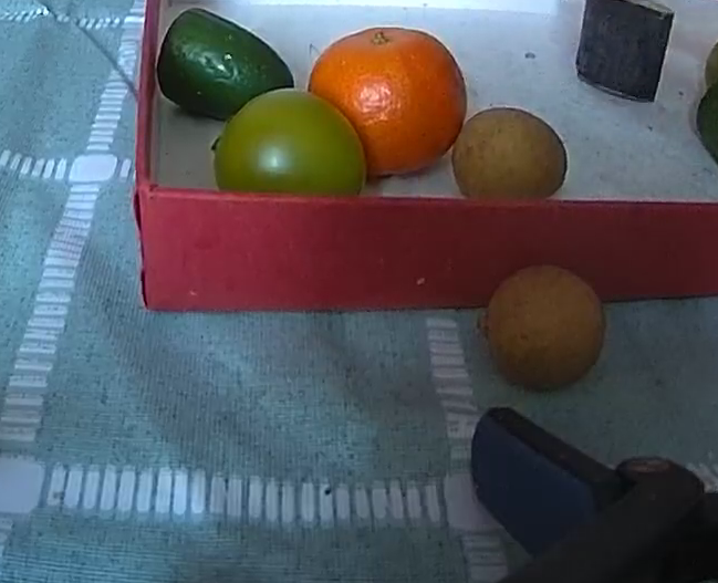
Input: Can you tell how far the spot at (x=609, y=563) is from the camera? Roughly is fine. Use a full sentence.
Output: From where the picture was taken, the spot at (x=609, y=563) is about 3 inches away.
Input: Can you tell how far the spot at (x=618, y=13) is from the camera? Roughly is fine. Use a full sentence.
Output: From where the picture was taken, the spot at (x=618, y=13) is about 11 inches away.
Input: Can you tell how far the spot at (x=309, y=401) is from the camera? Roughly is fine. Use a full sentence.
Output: From where the picture was taken, the spot at (x=309, y=401) is about 7 inches away.
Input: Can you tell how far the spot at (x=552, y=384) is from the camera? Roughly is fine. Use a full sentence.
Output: From where the picture was taken, the spot at (x=552, y=384) is about 7 inches away.
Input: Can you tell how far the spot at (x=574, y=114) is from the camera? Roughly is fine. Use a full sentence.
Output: From where the picture was taken, the spot at (x=574, y=114) is about 11 inches away.
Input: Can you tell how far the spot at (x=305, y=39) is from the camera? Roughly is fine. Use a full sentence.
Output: From where the picture was taken, the spot at (x=305, y=39) is about 12 inches away.
